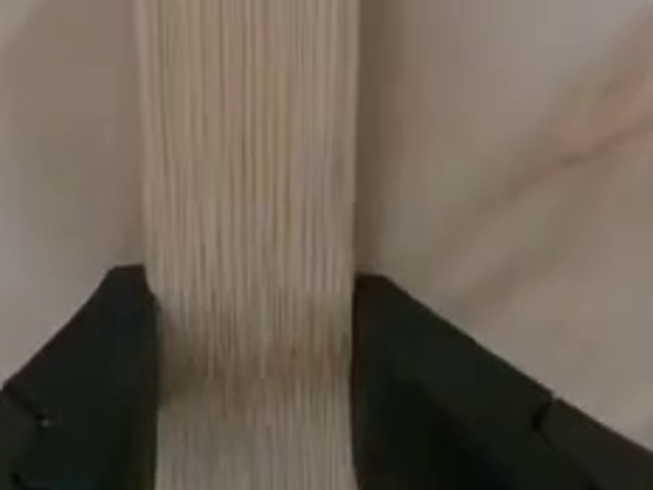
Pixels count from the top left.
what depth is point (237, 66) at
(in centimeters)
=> 9 cm
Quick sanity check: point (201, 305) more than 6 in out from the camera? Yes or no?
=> No
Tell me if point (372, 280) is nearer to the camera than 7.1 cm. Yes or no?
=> No
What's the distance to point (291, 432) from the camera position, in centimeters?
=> 10 cm
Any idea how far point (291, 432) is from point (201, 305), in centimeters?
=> 2 cm
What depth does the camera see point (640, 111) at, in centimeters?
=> 11 cm
